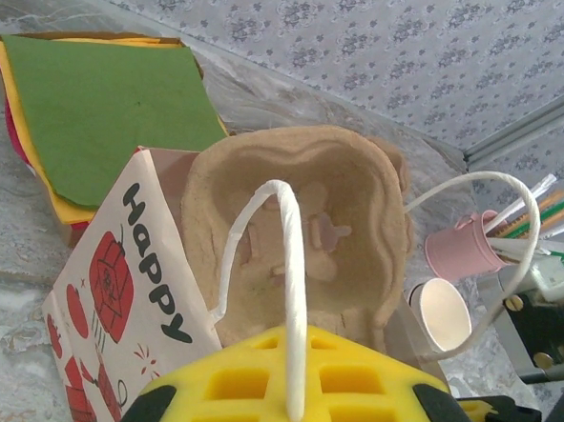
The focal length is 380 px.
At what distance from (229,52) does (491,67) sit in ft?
1.59

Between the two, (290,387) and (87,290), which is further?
(87,290)

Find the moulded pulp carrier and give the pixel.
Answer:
(301,215)

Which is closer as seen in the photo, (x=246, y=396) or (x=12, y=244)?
(x=246, y=396)

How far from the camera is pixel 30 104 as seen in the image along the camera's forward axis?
1.132ft

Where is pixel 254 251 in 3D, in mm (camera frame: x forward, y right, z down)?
(207, -15, 22)

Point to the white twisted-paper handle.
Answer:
(286, 253)

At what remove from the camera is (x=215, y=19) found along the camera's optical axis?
56.7 cm

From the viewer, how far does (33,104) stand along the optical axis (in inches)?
13.65

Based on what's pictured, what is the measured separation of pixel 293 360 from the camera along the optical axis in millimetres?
63

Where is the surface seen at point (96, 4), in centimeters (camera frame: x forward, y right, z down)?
(50.1, -25.1, -28.1)

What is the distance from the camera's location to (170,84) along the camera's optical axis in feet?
1.45

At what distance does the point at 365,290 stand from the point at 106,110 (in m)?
0.33

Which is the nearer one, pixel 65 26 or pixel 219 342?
pixel 219 342

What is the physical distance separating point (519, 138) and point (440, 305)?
0.61m

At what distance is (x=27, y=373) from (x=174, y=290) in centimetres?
25.4

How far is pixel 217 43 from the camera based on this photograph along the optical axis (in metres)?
0.60

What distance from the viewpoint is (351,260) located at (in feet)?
0.68

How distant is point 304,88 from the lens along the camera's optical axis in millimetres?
667
